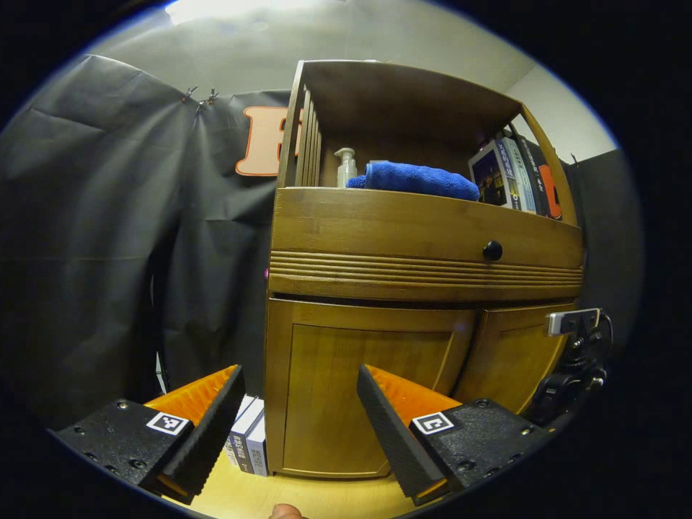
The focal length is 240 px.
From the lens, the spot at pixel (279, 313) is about 10.3 inches away.
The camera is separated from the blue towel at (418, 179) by 11.4 inches.
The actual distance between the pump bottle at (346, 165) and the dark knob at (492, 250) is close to 14.8 inches.
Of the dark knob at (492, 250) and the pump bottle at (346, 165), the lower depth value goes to the dark knob.
